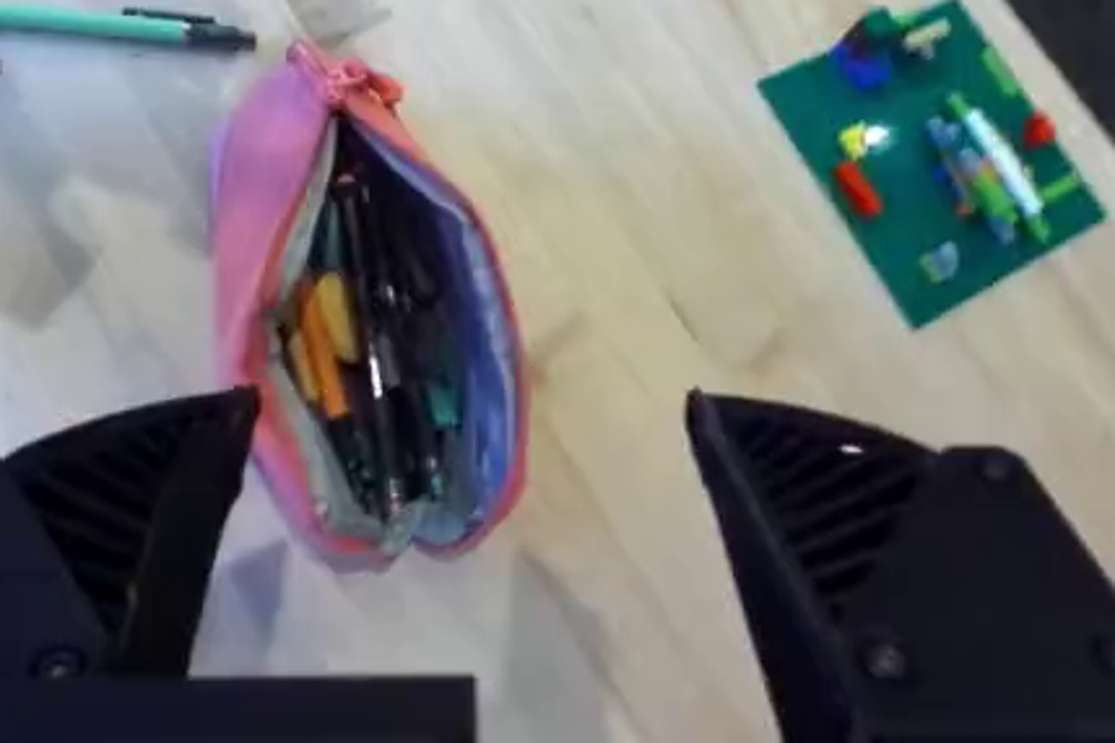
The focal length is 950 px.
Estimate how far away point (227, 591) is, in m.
0.398
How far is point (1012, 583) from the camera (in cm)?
10.8
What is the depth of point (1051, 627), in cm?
10.2
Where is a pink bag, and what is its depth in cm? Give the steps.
Pixel: (323, 94)
Opposite edges: (341, 62), (390, 553)
Size in the image = √((390 - 341)² + (553 - 62)²) = 493 px
Actual size ≈ 19.4 cm
Depth = focal length × actual size / size in the image = 950 × 19.4 / 493 = 37.4 cm
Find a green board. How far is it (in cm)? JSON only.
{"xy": [812, 94], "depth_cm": 53.2}
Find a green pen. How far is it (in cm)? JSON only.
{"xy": [11, 16], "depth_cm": 44.0}
